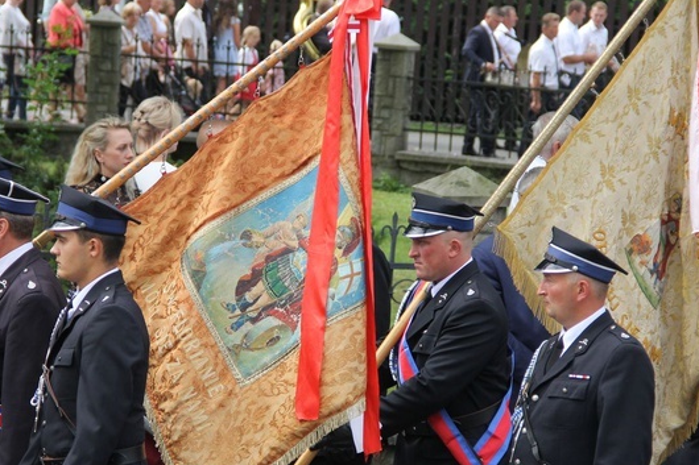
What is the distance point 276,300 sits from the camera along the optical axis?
12434 millimetres

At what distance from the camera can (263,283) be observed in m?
12.5

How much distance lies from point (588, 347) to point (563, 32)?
28.1m

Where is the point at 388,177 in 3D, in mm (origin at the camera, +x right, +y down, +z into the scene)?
(454, -647, 36012)

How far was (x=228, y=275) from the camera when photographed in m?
12.5

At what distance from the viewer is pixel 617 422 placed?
35.6 ft

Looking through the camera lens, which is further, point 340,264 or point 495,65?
point 495,65

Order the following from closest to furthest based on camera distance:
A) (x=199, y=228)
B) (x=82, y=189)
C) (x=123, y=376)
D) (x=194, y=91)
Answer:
(x=123, y=376)
(x=199, y=228)
(x=82, y=189)
(x=194, y=91)

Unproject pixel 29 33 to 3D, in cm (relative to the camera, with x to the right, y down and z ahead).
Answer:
(-361, -225, 3477)

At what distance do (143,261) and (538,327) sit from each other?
251cm

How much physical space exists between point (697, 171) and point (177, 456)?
258 centimetres

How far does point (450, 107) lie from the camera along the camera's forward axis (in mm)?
36400

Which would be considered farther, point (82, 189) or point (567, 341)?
point (82, 189)

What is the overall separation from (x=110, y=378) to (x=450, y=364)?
2.20 metres

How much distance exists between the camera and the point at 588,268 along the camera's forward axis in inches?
443

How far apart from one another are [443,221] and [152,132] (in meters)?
3.48

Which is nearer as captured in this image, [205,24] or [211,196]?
[211,196]

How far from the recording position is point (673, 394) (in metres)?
13.2

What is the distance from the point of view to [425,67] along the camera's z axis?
1679 inches

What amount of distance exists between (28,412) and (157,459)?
2.99 metres

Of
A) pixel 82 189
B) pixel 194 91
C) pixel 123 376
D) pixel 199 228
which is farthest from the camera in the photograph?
pixel 194 91

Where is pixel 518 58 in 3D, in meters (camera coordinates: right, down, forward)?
(2.27, -2.33, 41.29)

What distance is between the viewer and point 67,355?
11.0 meters
